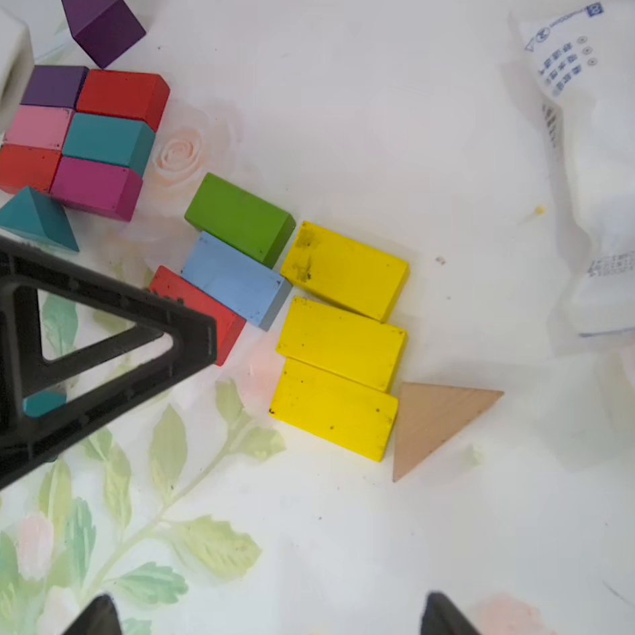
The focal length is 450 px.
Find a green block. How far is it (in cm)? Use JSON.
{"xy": [237, 218], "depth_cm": 25.7}
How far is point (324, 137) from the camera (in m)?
0.260
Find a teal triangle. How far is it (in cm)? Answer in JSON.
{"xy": [33, 218], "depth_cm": 29.3}
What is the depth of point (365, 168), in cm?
24.9
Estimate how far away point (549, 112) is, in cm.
20.7
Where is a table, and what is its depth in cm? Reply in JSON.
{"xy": [401, 111], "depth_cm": 24.6}
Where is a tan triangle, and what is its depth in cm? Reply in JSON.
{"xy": [438, 423], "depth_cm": 19.2}
